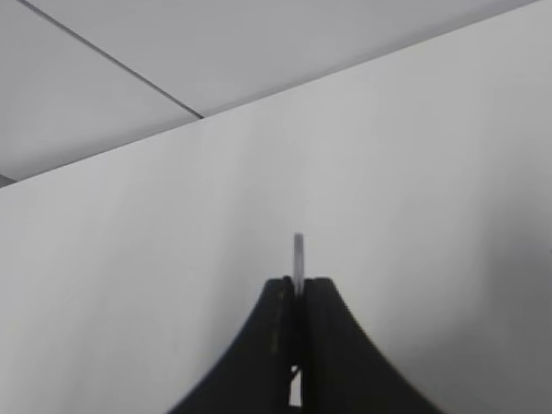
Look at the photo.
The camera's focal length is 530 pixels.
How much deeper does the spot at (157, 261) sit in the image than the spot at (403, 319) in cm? It's 14 centimeters farther away.
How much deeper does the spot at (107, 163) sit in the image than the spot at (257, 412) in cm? It's 43 centimeters farther away.
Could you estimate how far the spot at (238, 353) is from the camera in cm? 9 centimeters.
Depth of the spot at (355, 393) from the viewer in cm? About 7 centimeters.
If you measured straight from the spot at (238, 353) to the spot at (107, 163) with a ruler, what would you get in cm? Around 44 centimeters, point to point.
